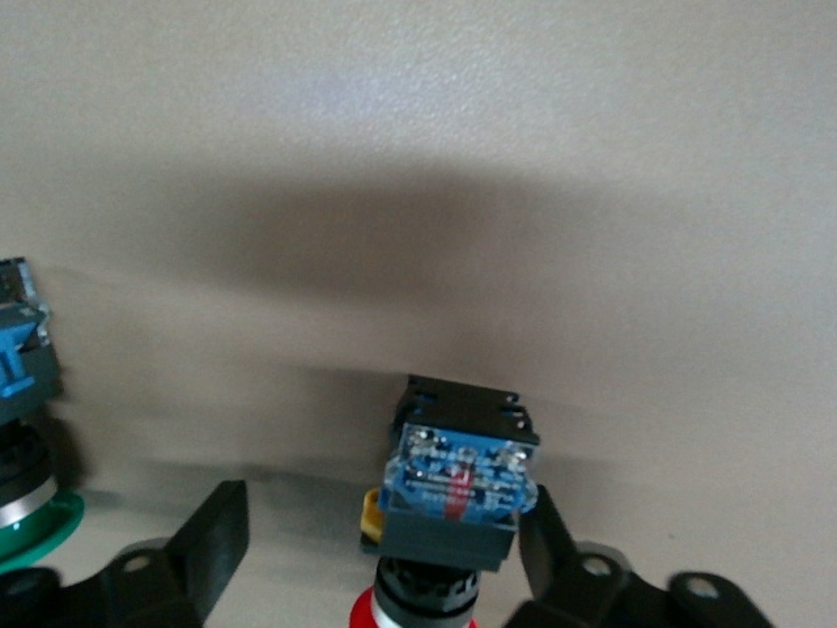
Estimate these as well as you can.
Prompt: Left or right: which way must the jaws travel to line up with the red button at (451, 503)? Format: JSON
Response: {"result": "right"}

